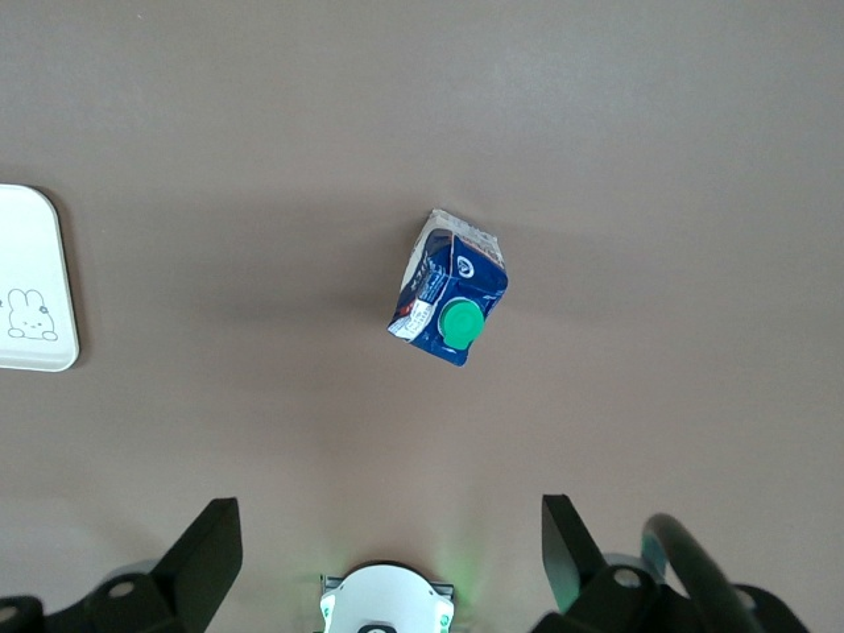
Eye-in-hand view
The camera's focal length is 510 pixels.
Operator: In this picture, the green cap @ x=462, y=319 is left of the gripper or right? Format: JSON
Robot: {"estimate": "right"}
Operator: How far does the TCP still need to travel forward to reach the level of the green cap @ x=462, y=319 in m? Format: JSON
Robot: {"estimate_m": 0.209}
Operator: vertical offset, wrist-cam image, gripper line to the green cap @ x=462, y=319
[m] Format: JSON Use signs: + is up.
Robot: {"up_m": 0.035}
